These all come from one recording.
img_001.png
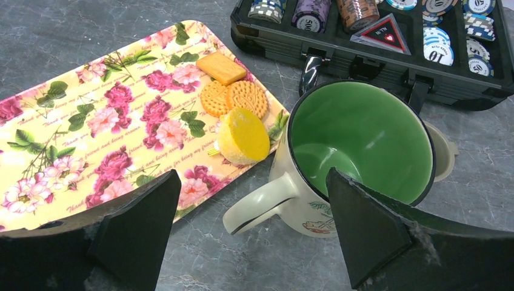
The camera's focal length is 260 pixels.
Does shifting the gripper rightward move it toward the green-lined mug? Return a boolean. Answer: True
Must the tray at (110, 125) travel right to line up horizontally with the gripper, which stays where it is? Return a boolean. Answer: True
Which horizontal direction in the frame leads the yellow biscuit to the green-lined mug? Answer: right
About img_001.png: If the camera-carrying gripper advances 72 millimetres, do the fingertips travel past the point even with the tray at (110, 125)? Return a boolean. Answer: False
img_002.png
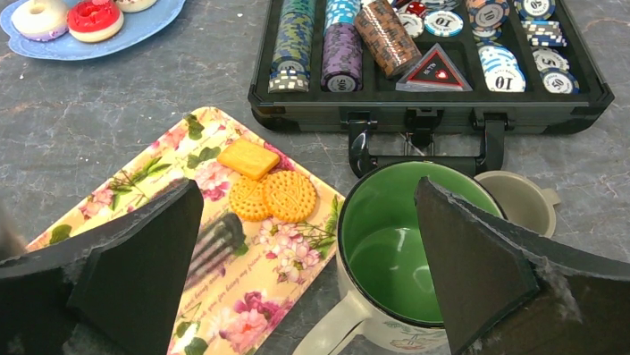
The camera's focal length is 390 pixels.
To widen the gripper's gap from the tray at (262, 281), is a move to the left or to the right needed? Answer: right
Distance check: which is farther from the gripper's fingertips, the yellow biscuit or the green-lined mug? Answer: yellow biscuit
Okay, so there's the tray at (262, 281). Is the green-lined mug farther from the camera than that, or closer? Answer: closer
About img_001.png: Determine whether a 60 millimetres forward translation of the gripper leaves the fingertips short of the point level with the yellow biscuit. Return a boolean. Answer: True
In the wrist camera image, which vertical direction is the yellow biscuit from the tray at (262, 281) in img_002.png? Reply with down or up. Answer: up
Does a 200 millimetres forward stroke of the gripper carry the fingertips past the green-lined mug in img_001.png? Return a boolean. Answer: True
